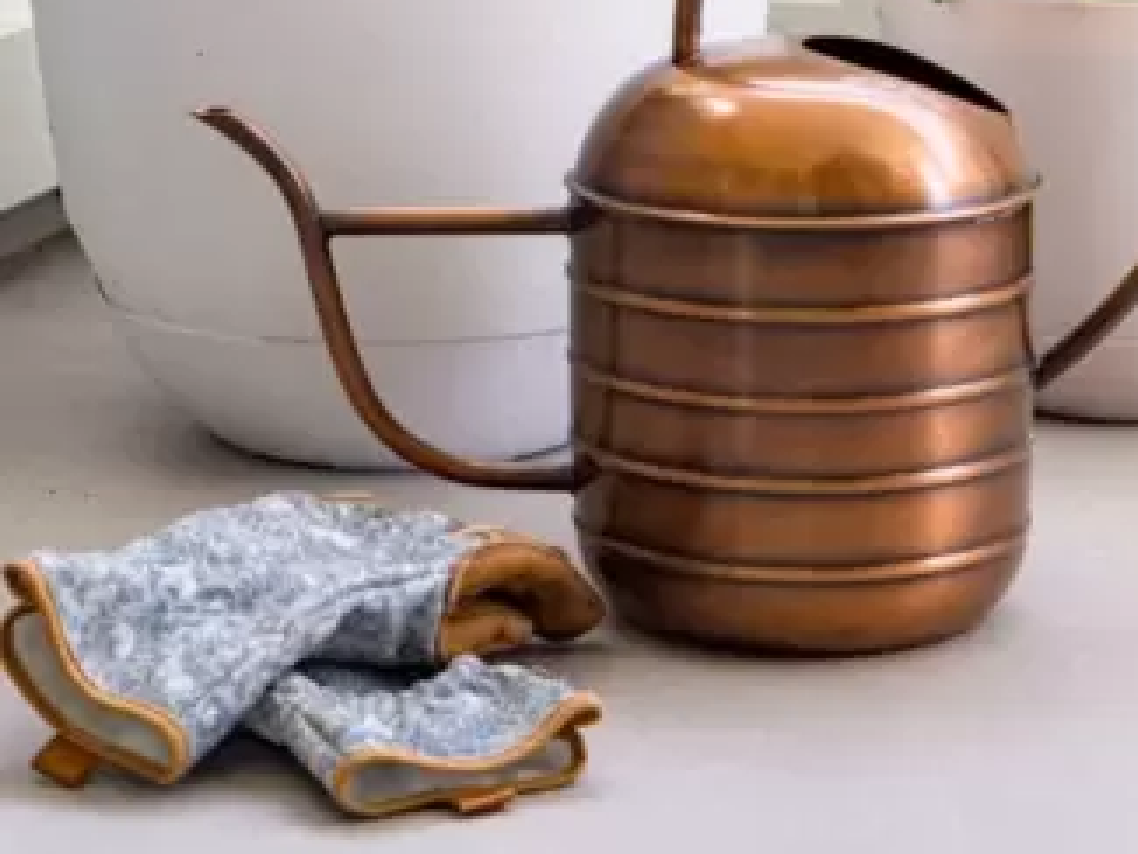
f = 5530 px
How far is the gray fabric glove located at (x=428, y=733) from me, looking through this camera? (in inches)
79.3

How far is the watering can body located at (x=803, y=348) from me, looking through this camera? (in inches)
83.1

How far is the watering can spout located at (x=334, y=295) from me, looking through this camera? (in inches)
86.0

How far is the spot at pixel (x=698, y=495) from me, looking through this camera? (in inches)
83.8

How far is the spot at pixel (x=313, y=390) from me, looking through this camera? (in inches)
92.8

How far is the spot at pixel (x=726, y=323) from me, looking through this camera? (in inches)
83.2

